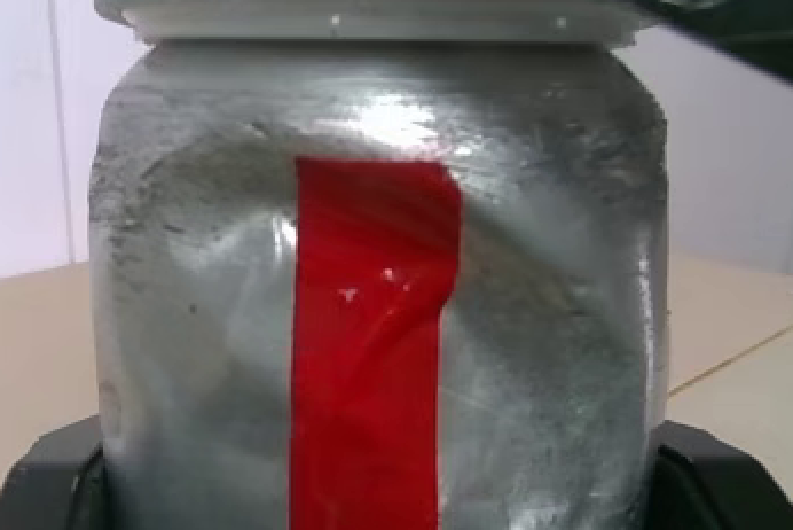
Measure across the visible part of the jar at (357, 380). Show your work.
Physical size ≈ 4.6 cm
Edge pixels: (102, 385), (661, 375)
Size in pixels = √((661 − 102)² + (385 − 375)²) = 559 px
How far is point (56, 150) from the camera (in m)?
0.602
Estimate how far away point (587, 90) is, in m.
0.065
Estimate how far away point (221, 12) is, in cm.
6.4
